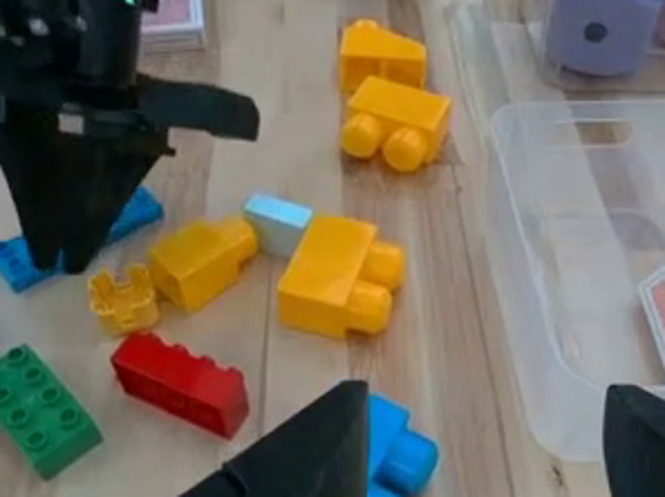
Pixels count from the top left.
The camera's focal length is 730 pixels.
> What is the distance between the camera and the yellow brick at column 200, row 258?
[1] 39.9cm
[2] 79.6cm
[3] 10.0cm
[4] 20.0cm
[1] 39.9cm
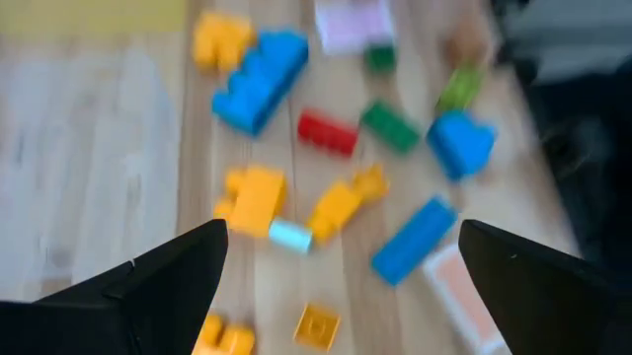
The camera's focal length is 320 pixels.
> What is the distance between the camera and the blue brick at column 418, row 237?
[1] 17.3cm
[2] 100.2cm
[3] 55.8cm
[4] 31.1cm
[4] 31.1cm
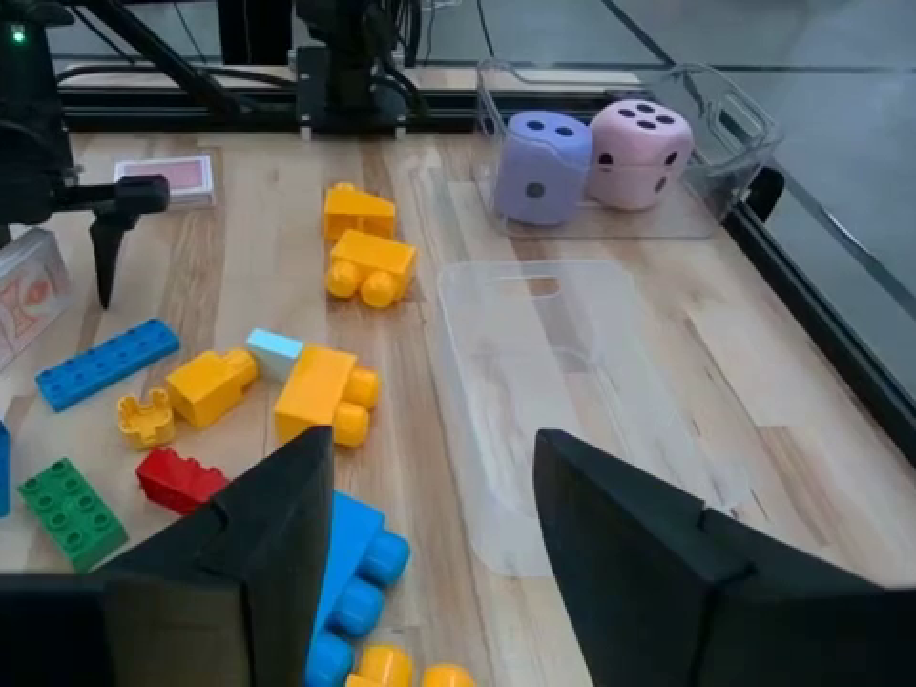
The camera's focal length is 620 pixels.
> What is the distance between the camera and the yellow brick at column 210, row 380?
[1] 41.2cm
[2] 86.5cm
[1] 41.2cm
